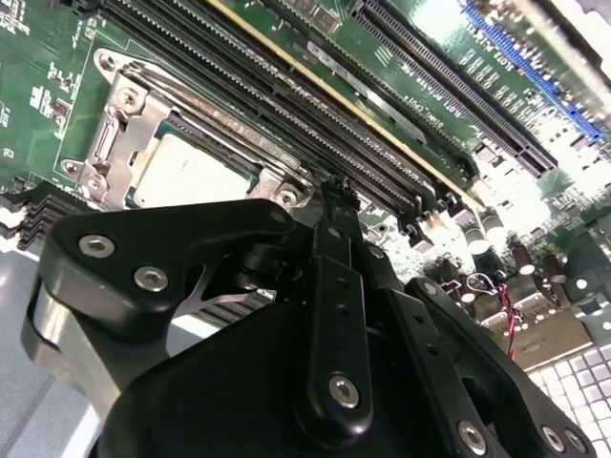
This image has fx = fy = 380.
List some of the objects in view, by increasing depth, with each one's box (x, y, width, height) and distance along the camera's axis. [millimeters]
- green computer motherboard: [0, 0, 611, 279]; 123 mm
- red and black wire: [498, 283, 21, 78]; 156 mm

